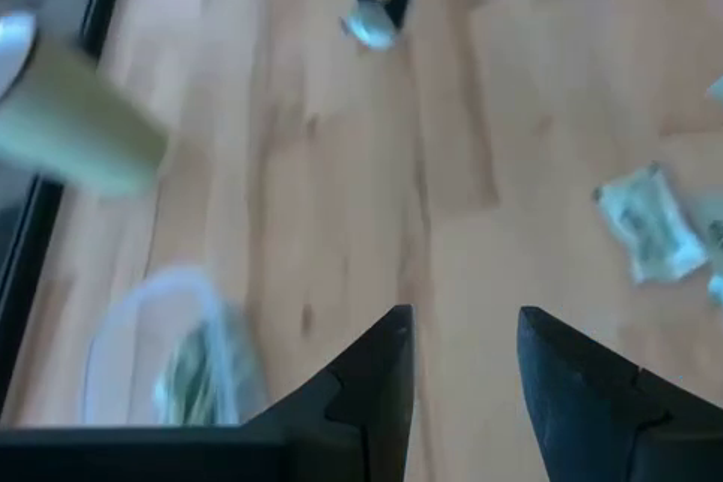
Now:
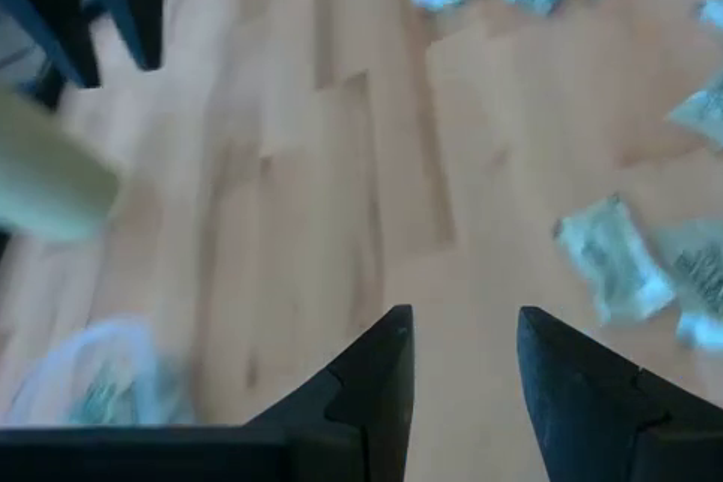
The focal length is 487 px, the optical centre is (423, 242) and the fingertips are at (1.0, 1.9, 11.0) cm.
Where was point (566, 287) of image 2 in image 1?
[603, 248]
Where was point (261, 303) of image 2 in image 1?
[312, 259]
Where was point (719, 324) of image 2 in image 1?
out of view
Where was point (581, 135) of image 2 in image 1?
[623, 105]
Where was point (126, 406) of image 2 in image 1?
[194, 350]
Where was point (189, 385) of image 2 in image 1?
[249, 333]
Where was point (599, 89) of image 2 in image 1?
[642, 60]
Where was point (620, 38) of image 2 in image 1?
[665, 9]
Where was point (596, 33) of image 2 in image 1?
[641, 3]
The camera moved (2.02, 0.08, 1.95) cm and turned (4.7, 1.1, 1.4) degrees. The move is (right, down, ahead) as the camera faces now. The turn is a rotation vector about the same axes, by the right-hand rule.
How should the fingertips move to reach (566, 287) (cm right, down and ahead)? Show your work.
Same point in image 1: (603, 248)
Lens distortion: small
With the camera's turn undone = (603, 248) rotated by (-4.7, -1.1, -1.4) degrees = (594, 284)
Disparity in x = 594 − 566 = 28 px
Pixels from centre = 594 − 423 = 171 px
Depth = (focal length × move right − pixels from centre × move ahead) / disparity = (487 × 2.02 − 171 × 1.95) / 28 = (983.74 − 333.45) / 28 = 650.29 / 28 = 23.2 cm
Right of the camera = (x − centre x) × depth / focal length = (566 − 423) × 23.2 / 487 = 6.8 cm
Down from the camera = (y − centre y) × depth / focal length = (287 − 242) × 23.2 / 487 = 2.1 cm
Offset = (right, down, depth) − fingertips = (6.8, 2.1, 23.2) − (1.0, 1.9, 11.0) = (5.8, 0.2, 12.2) cm
Is that point where the fingertips would close? no
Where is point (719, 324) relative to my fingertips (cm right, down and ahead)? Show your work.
Same point in image 1: out of view, so can't triangulate
Depth by eye ≈ 18.7 cm
Right of the camera = (x − centre x) × depth / focal length = (719 − 423) × 18.7 / 487 = 11.4 cm
Down from the camera = (y − centre y) × depth / focal length = (324 − 242) × 18.7 / 487 = 3.1 cm
Offset = (right, down, depth) − fingertips = (11.4, 3.1, 18.7) − (1.0, 1.9, 11.0) = (10.4, 1.2, 7.7) cm
Is that point where the fingertips would close? no
